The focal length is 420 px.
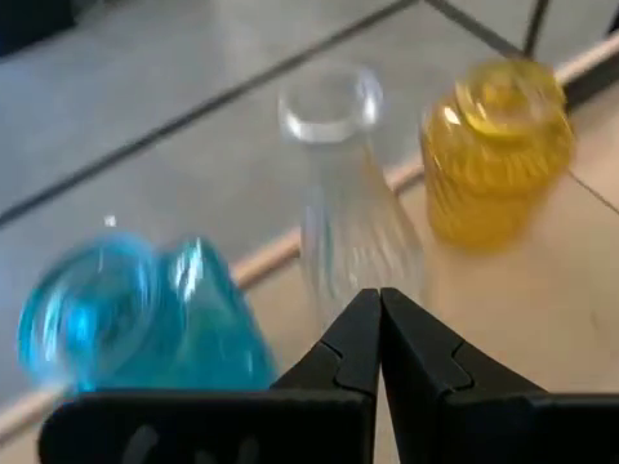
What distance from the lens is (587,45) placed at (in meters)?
1.504

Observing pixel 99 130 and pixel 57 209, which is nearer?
pixel 57 209

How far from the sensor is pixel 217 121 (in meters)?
1.711

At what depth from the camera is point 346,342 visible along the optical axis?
0.073 metres

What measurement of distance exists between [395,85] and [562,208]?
58.34 inches

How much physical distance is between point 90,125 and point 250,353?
2000mm

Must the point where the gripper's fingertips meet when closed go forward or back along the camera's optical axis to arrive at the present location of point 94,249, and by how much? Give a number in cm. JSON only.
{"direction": "forward", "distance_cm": 3.2}

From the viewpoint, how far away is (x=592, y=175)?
0.303m

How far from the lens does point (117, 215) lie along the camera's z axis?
1.561 metres

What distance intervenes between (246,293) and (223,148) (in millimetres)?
1437

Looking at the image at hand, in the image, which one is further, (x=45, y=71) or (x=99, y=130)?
(x=45, y=71)

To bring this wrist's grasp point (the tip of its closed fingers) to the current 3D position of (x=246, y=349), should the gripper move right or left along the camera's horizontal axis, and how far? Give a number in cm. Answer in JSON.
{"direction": "left", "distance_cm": 4.2}

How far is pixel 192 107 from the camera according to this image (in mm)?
1785

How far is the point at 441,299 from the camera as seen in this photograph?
235 millimetres

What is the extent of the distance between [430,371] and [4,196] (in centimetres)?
208.4

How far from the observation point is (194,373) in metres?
0.144

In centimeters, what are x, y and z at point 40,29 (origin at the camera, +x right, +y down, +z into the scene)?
(-140.0, -106.3, 230.1)

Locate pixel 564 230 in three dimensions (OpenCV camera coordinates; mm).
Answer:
(154, -1, 240)

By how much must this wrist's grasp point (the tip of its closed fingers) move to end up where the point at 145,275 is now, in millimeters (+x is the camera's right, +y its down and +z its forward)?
(-70, -7, 26)

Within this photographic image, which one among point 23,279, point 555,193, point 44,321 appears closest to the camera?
point 44,321

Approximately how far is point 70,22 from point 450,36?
2.006m

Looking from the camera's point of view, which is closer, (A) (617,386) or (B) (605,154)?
(A) (617,386)

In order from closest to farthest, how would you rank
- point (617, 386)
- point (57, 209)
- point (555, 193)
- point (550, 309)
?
point (617, 386) < point (550, 309) < point (555, 193) < point (57, 209)

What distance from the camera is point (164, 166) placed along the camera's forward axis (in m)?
1.641

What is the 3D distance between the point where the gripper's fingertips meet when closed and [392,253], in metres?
0.142

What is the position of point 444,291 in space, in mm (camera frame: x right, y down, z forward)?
(78, 35, 237)

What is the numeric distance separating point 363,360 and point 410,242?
0.637ft
